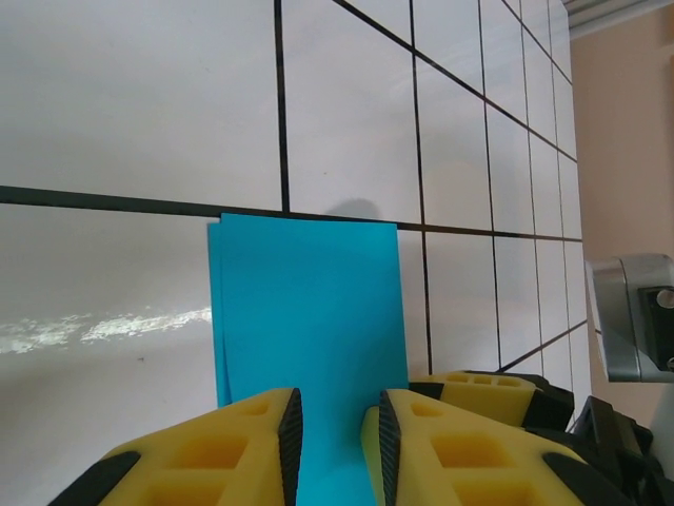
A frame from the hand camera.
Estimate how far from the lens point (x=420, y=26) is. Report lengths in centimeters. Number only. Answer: 24.1
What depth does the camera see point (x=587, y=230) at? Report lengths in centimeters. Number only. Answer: 56.6
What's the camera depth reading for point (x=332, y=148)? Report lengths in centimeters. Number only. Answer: 17.7
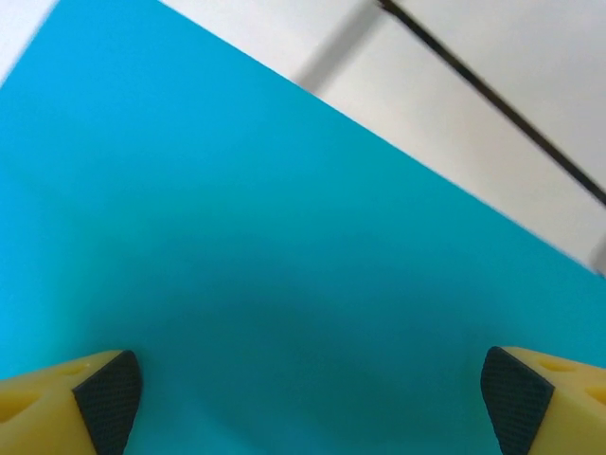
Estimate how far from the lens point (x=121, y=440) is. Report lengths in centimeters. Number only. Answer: 8.6
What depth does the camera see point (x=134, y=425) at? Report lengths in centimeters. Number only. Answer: 9.6
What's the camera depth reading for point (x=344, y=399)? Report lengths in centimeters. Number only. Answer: 10.1
